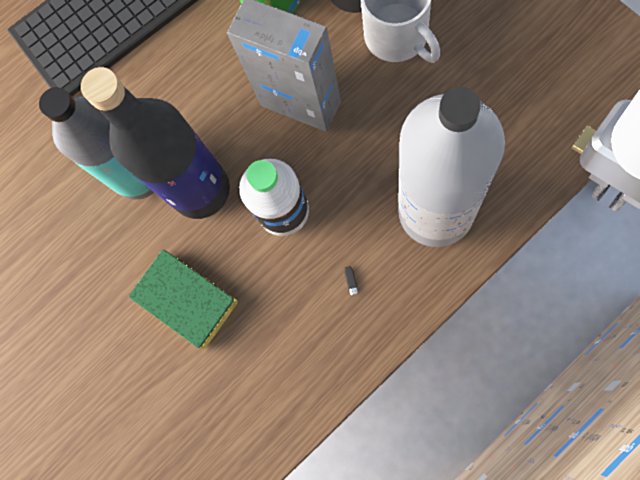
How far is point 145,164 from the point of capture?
66.6 centimetres

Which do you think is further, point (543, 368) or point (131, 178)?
point (543, 368)

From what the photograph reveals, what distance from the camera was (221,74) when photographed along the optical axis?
0.893 m

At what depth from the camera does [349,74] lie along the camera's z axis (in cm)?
87.5

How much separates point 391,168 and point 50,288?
1.427 feet

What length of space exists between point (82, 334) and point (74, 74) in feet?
1.071

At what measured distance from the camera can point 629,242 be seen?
156.9 centimetres

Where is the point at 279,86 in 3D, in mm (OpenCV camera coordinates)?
(-45, -169, 780)

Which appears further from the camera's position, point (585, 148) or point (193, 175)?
point (193, 175)

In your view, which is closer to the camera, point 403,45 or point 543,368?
point 403,45

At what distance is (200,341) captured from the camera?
0.798m

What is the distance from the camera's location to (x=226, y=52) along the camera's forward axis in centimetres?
89.9

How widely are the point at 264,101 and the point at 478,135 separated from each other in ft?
1.199

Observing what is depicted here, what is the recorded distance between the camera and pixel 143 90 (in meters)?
0.900

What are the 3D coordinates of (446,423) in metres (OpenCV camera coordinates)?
(0.272, 0.395, 1.530)

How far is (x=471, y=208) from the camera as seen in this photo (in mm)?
674

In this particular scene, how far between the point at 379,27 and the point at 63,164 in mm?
424

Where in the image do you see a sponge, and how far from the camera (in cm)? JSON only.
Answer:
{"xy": [183, 299], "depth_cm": 81.0}
